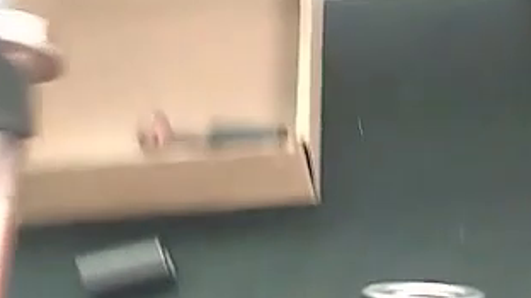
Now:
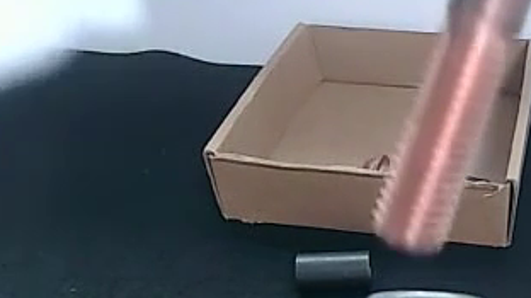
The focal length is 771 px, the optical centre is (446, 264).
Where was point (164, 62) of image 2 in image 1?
out of view
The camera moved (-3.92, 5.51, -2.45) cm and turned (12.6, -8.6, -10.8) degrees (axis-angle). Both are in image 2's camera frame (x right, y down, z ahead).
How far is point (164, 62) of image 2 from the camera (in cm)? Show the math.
Match in image 1: out of view, so can't triangulate
Estimated depth ≈ 60.4 cm
